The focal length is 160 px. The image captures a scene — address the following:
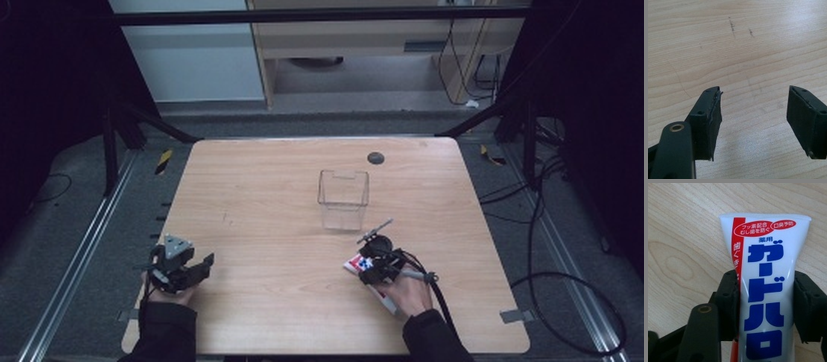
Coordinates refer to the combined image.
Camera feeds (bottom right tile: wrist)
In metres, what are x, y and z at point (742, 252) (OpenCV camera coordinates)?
(0.003, -0.010, 0.086)

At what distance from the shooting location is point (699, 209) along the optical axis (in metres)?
0.126

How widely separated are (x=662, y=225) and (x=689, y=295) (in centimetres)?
5.8

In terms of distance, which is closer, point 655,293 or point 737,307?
point 737,307

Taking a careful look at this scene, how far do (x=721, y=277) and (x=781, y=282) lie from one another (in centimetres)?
5.3

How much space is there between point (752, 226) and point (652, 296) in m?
0.092

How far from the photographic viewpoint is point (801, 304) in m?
0.073

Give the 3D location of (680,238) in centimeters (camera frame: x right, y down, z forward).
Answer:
(-4.3, -2.6, 12.7)

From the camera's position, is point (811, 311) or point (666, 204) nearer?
point (811, 311)

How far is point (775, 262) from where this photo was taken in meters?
0.082

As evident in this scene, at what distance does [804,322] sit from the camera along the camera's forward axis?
7.0cm

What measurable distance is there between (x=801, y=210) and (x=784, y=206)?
0.042ft

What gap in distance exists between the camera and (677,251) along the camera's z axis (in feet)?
0.415

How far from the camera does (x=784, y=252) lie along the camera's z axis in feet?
0.272

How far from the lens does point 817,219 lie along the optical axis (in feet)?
0.367

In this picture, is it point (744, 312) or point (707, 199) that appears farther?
point (707, 199)

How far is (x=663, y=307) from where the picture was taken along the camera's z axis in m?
0.126
